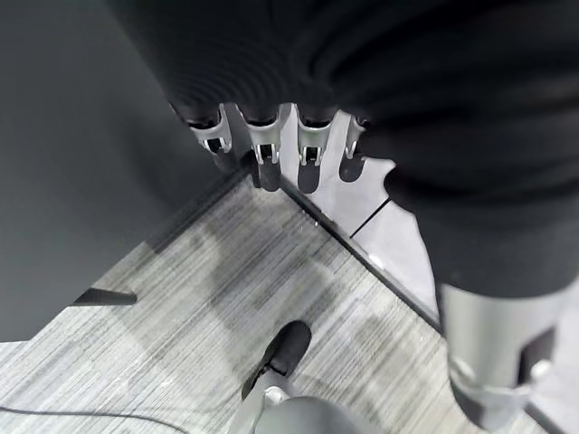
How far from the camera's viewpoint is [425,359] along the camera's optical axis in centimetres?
62.7

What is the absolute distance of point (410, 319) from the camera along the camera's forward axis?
64.3 cm

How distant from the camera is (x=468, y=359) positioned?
0.101 meters

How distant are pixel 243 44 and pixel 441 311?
0.324ft

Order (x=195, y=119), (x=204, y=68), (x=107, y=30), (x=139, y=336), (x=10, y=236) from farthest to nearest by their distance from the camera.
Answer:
(x=139, y=336), (x=10, y=236), (x=107, y=30), (x=195, y=119), (x=204, y=68)

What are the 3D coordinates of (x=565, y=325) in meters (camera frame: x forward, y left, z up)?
(0.362, -0.347, -0.119)

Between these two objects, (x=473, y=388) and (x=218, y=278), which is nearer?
(x=473, y=388)

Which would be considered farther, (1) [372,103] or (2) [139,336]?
(2) [139,336]

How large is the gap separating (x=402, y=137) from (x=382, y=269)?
0.634 metres

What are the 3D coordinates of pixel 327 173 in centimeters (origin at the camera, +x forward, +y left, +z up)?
(55.7, -6.3, 12.0)

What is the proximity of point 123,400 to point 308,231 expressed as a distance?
1.666 ft

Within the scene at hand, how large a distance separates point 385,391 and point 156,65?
2.272 ft

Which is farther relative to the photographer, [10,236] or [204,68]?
[10,236]

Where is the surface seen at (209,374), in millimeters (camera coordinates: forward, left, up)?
(582, 177, -290)

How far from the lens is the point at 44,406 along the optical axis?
0.541 metres

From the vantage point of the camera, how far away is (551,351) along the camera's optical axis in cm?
9.5

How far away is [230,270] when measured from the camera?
2.070 ft

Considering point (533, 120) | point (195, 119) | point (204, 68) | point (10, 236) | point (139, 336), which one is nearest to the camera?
point (533, 120)

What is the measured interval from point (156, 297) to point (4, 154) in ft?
1.562

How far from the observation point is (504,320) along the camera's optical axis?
0.085 meters

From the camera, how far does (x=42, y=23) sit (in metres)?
0.140

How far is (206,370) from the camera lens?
1.914 ft

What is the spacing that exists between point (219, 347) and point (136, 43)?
611 millimetres
